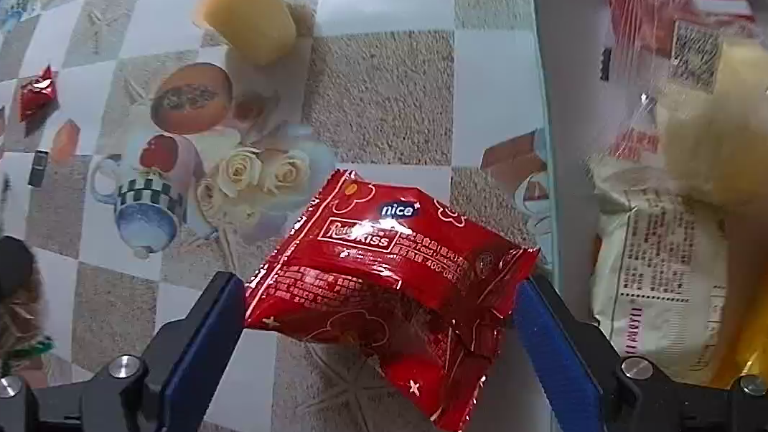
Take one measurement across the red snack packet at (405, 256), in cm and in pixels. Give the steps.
True span ≈ 5.4 cm
Edges: (360, 348), (435, 199)
Span in pixels = √((435 − 360)² + (348 − 199)²) = 167 px
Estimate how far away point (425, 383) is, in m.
0.13
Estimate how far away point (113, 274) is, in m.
0.20
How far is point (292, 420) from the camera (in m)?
0.16
